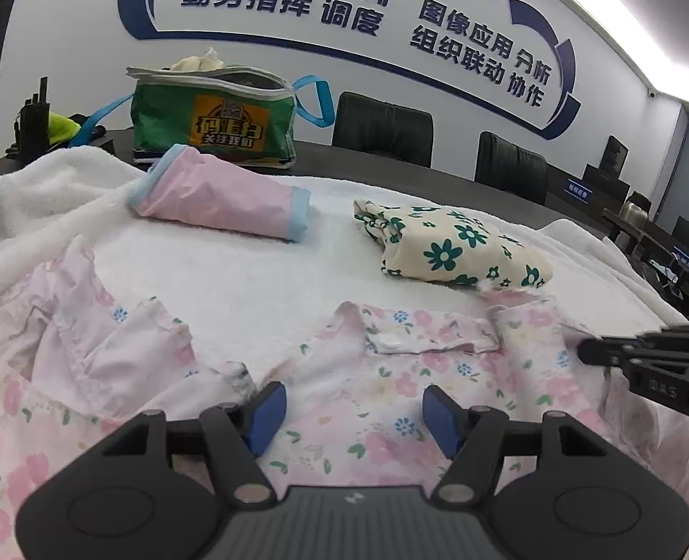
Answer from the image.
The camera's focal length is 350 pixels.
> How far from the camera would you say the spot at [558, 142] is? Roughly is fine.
272 cm.
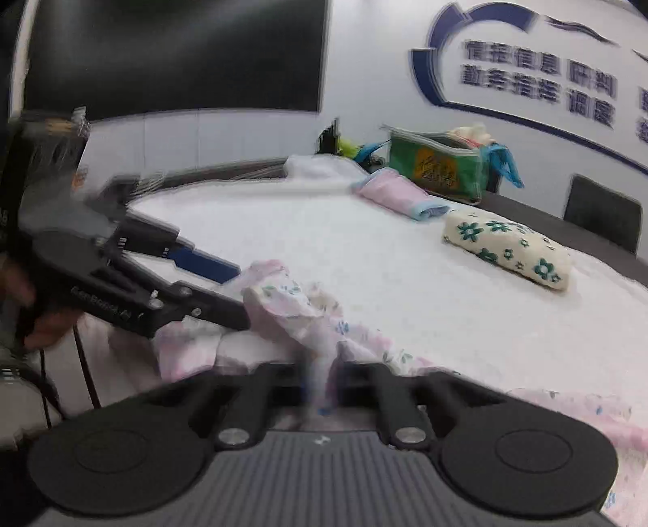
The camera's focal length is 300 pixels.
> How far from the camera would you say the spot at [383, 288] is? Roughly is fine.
29 cm.
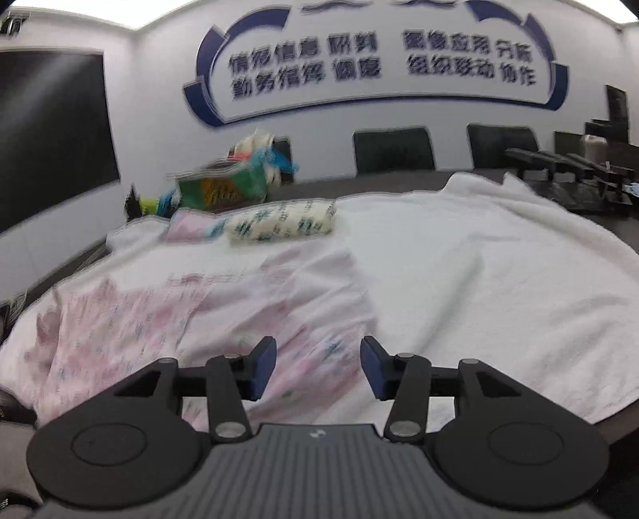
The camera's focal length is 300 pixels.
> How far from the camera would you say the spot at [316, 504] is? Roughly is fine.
4 cm.
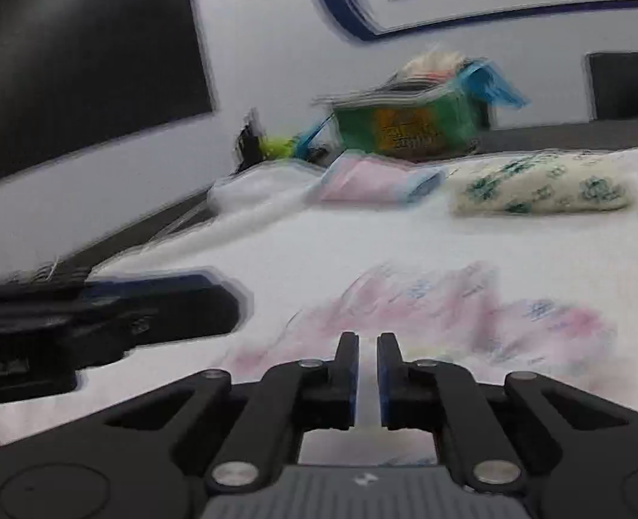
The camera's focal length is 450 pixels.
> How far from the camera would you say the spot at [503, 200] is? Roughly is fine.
42 cm.
